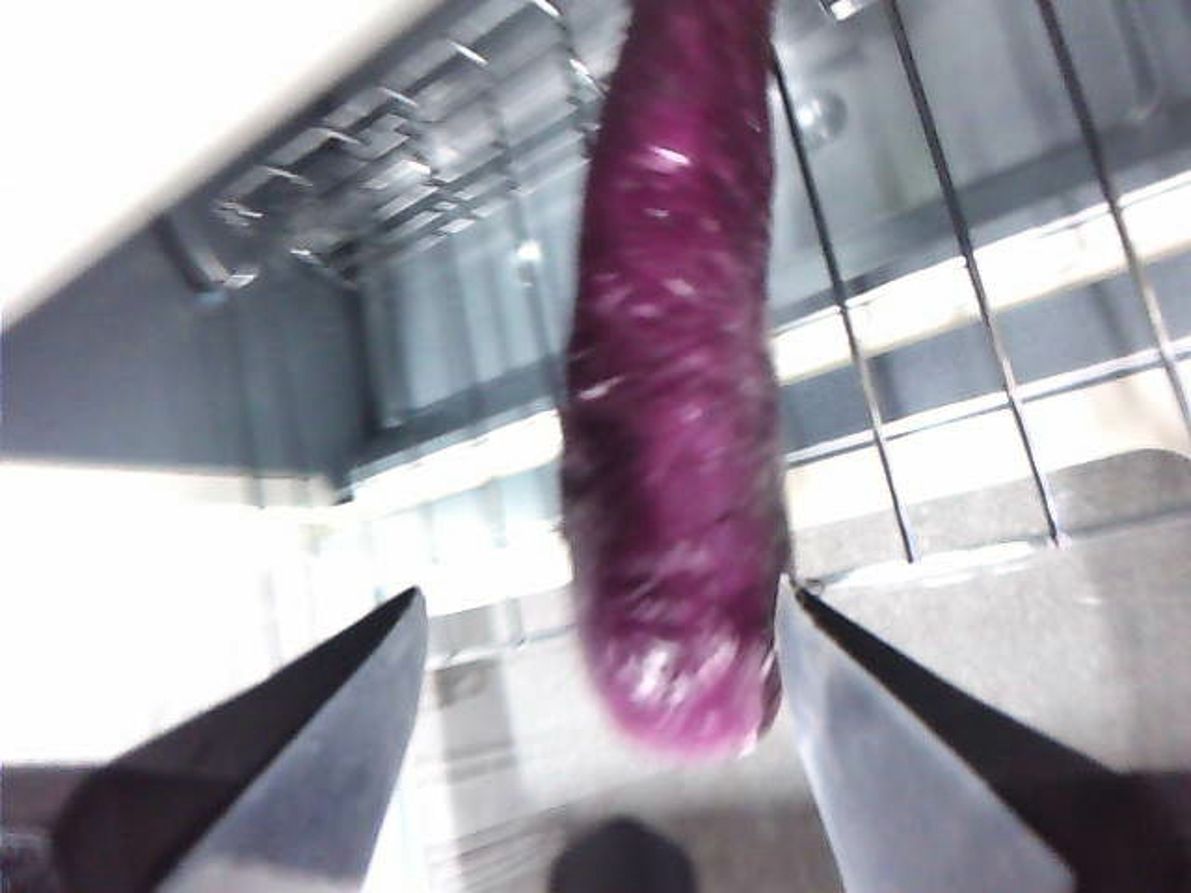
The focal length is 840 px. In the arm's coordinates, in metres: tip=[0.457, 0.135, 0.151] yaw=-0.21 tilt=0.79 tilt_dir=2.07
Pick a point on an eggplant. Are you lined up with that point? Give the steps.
Eggplant: pixel (680, 400)
Going straight down, the gripper lands at: (617, 645)
Gap right in the picture ≈ 0.011 m
Gap up in the picture ≈ 0.036 m
Picture right, in the arm's axes = (cos(yaw), sin(yaw)) = (cos(-0.21), sin(-0.21)) = (0.978, -0.208)
Picture up, in the arm's axes = (-sin(yaw), cos(yaw)) = (0.208, 0.978)
Move = gap right * picture right + gap up * picture up = 0.011 * (0.978, -0.208) + 0.036 * (0.208, 0.978) = (0.018, 0.033) m
Target = tip + move = (0.457, 0.135) + (0.018, 0.033) = (0.475, 0.168) m
Distance to move = sqrt(0.018^2 + 0.033^2) = 0.038 m
Lined up (within 0.02 m)? 0.038 >= 0.02, so no
